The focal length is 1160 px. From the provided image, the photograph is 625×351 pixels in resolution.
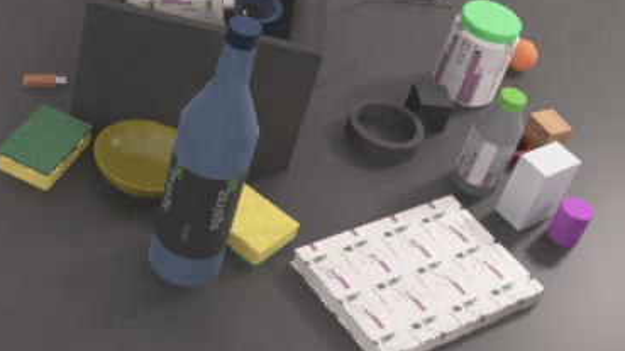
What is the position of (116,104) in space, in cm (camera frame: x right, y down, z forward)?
(-22.3, -8.1, 130.2)

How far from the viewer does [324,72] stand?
152.6cm

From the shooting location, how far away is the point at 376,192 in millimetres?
1369

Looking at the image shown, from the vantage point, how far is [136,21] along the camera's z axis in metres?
1.228

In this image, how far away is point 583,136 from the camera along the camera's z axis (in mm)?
1563

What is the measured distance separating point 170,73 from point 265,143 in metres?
0.140

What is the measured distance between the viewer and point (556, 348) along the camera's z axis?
125.3 cm

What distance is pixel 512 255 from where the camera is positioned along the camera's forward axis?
1.347m

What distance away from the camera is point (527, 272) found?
4.268 ft

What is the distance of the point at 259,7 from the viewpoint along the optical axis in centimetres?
159.7

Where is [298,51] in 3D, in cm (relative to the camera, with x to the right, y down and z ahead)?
(-1.5, -13.3, 124.5)

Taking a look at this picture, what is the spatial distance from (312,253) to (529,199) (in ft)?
0.923
